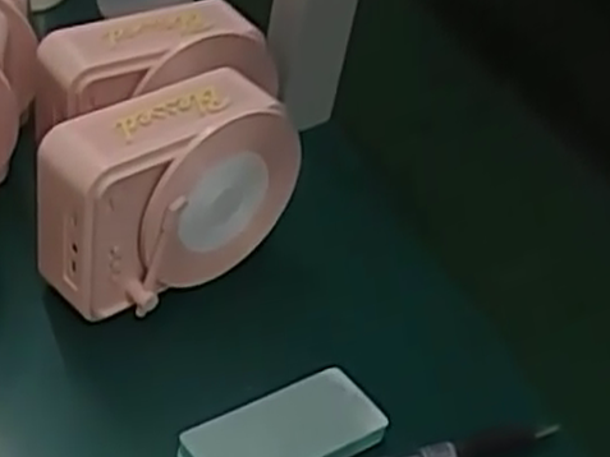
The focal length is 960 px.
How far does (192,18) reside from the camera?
1.812ft

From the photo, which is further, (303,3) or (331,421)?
(303,3)

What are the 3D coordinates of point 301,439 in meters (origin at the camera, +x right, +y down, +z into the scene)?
(-0.002, 0.095, 0.432)

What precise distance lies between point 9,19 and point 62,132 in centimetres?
13.2

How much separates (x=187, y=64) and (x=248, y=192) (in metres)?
0.08

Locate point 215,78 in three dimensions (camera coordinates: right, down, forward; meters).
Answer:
(-0.046, -0.076, 0.499)

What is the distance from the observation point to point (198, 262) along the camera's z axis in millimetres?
508

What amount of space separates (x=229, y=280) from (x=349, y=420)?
13.1cm

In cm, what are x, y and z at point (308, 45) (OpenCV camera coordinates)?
(0.1, -11.5, 62.8)

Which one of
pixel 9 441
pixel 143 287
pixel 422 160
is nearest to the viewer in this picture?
pixel 9 441

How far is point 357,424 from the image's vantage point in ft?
1.46

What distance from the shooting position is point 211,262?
1.696ft

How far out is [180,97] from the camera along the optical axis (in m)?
0.48

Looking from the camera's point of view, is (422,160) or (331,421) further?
(422,160)

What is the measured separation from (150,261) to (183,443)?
101mm

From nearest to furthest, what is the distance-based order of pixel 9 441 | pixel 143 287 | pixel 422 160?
pixel 9 441, pixel 143 287, pixel 422 160

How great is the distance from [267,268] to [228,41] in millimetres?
130

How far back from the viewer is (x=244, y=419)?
0.43 metres

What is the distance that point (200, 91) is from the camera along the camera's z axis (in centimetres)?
48.5

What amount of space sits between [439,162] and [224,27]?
0.495 ft

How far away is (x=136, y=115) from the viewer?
460 millimetres

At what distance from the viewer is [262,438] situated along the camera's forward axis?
42.9 cm
